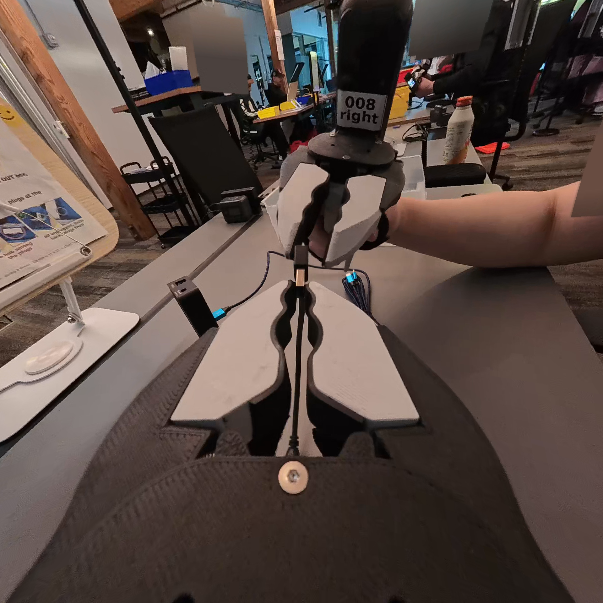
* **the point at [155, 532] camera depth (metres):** 0.04
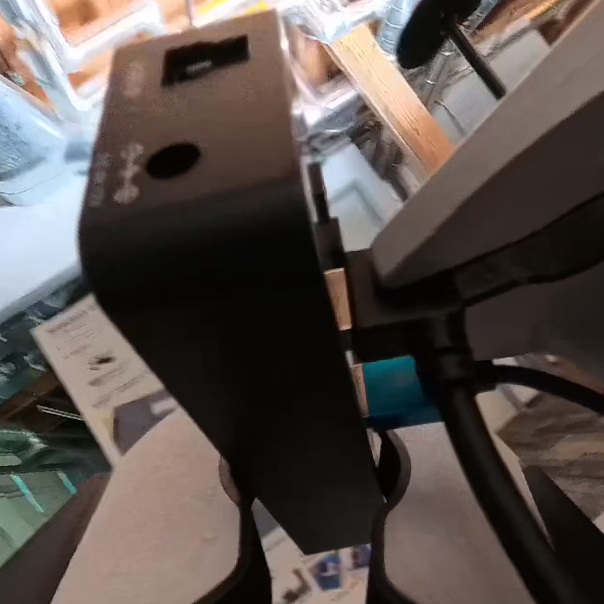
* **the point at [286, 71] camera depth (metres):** 0.07
